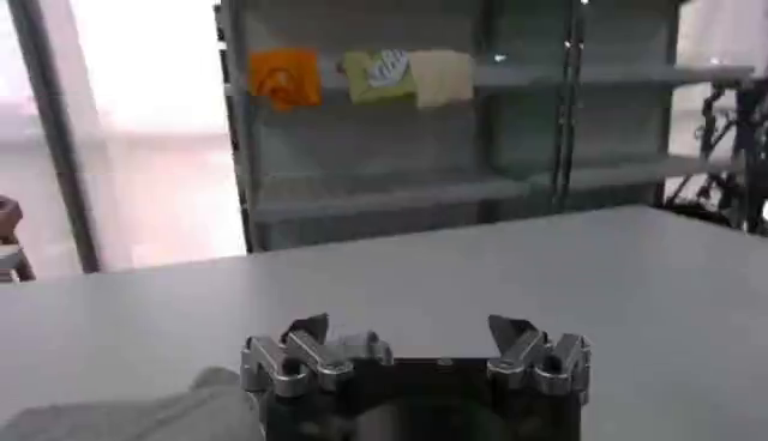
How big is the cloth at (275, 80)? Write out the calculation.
Actual size: about 18.6 cm
Edges: (248, 82), (319, 78)
Size in the image = sqrt((319 - 248)^2 + (82 - 78)^2) = 71 px
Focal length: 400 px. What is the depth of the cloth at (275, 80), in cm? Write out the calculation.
Distance from the camera = focal length * actual size / size in the image = 400 * 18.6 / 71 = 104.8 cm
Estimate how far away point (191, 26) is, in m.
1.464
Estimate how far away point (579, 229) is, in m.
0.697
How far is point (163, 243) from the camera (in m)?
1.662
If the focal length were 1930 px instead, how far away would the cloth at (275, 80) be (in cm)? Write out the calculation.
Distance from the camera = focal length * actual size / size in the image = 1930 * 18.6 / 71 = 505.6 cm
